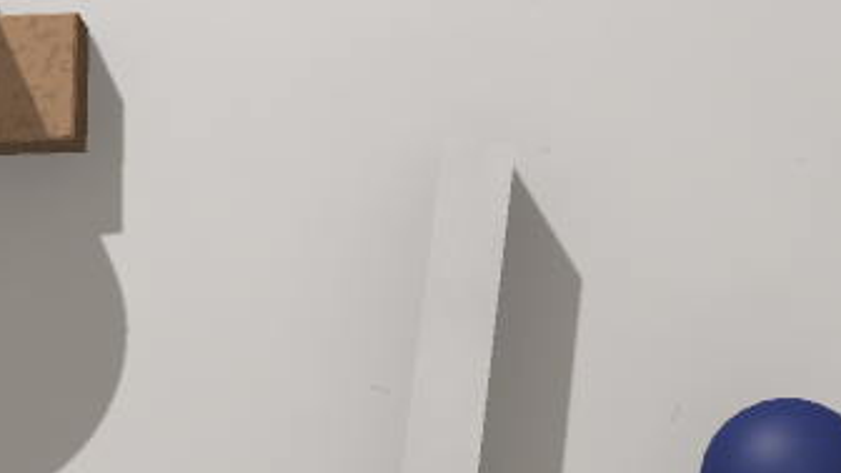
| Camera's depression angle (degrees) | 78° |
